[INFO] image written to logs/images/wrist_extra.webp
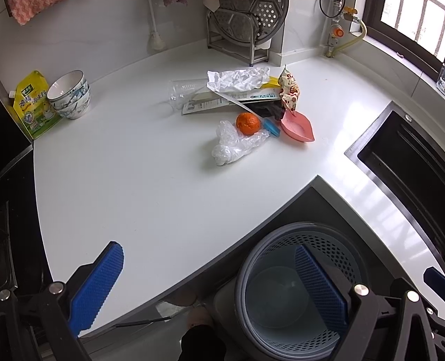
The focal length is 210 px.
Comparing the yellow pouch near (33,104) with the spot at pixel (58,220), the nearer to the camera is the spot at pixel (58,220).
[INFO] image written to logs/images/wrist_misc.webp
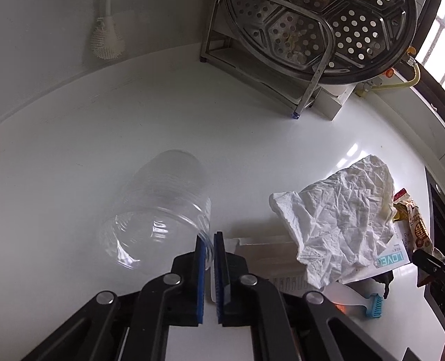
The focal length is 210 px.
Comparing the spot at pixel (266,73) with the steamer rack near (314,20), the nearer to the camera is the steamer rack near (314,20).
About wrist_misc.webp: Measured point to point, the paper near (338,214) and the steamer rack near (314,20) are 25.5 cm apart.
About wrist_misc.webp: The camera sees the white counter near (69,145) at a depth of 19.7 cm.
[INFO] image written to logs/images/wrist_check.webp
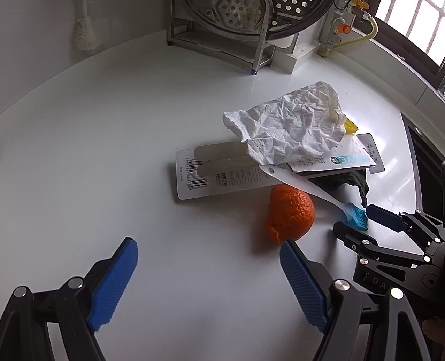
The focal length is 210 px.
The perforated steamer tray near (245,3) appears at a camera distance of 27.1 cm.
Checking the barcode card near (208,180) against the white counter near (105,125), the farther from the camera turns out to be the white counter.
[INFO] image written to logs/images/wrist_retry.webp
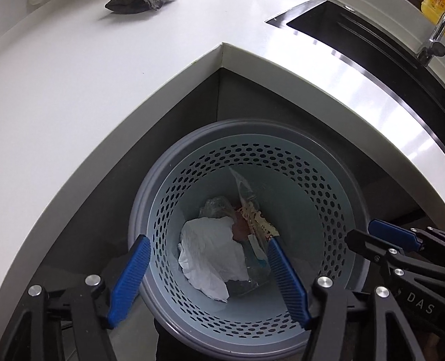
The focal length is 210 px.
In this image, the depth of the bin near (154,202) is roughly 21.2 cm.
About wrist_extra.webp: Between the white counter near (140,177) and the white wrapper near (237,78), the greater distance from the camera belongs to the white wrapper.
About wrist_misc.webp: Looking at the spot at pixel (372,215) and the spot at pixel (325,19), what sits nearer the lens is the spot at pixel (372,215).
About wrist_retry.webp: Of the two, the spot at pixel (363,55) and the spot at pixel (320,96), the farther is the spot at pixel (363,55).
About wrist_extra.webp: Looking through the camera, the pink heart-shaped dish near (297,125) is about 40.4 cm away.
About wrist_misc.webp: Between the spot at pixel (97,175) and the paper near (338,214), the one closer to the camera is the paper near (338,214).
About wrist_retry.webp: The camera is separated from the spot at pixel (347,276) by 19.7 cm.
